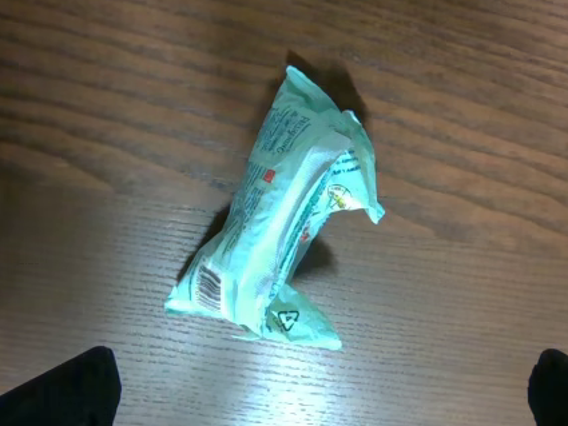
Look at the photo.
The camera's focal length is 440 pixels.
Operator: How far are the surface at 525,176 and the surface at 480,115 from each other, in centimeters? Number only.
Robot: 4.1
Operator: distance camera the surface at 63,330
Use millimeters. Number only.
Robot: 229
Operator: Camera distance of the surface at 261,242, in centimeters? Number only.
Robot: 17.2
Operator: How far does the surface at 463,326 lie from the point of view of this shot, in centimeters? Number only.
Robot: 23.1
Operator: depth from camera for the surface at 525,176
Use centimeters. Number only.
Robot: 21.4
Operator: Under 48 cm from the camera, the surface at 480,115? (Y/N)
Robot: Y
